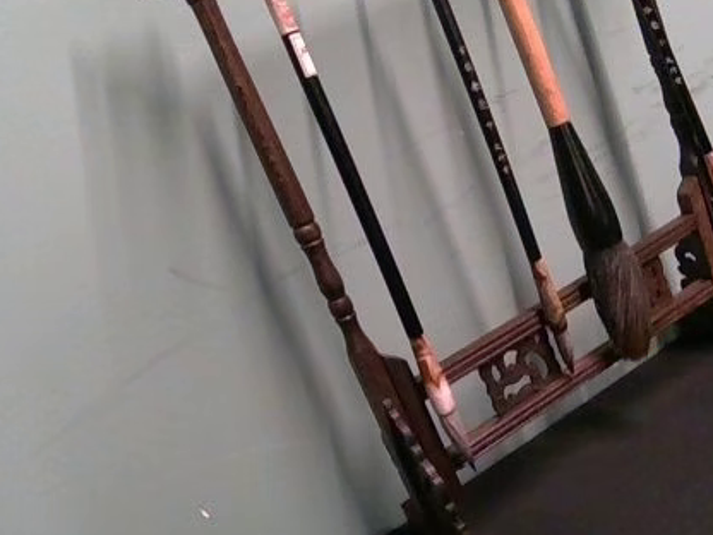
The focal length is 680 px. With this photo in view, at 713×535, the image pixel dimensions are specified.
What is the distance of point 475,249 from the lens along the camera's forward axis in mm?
406

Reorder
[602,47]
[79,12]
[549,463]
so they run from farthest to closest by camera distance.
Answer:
1. [602,47]
2. [549,463]
3. [79,12]

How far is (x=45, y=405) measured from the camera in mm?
361

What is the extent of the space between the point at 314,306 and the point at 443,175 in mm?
106

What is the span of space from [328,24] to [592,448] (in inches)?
10.66

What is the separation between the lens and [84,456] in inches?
14.68

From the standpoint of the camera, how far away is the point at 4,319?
346mm

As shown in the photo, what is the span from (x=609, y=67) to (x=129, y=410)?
36.5cm

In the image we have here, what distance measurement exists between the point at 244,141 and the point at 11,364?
6.42 inches

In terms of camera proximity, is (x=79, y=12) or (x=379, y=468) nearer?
(x=79, y=12)

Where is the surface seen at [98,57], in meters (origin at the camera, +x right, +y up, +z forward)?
(-0.125, 0.102, 0.330)

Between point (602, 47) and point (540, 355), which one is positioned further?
point (602, 47)

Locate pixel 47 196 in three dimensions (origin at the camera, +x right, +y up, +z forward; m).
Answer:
(-0.151, 0.035, 0.339)

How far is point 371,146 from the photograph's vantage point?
1.229 ft

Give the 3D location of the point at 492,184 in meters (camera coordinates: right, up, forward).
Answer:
(0.082, 0.050, 0.403)

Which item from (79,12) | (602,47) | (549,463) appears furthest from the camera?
(602,47)

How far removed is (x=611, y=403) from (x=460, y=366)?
0.410ft

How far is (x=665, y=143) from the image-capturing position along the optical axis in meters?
0.462

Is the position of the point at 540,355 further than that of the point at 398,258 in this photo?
No

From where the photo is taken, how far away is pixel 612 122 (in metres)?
0.444

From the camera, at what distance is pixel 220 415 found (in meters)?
0.388

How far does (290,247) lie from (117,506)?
0.171 meters

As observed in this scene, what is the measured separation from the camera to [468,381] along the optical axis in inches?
15.13
